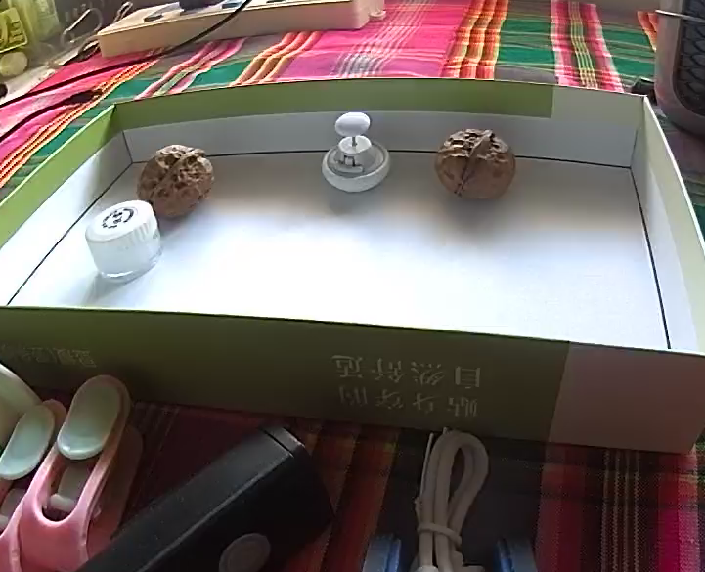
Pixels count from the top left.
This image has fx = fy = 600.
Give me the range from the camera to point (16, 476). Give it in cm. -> 12.7 centimeters
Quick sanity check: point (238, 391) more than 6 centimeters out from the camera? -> Yes
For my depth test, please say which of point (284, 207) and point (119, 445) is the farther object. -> Point (284, 207)
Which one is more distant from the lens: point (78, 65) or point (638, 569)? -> Point (78, 65)
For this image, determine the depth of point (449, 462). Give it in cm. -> 13.1 centimeters
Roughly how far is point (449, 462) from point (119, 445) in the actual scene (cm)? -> 8.0 centimeters
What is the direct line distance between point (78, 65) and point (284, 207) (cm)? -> 42.2 centimeters
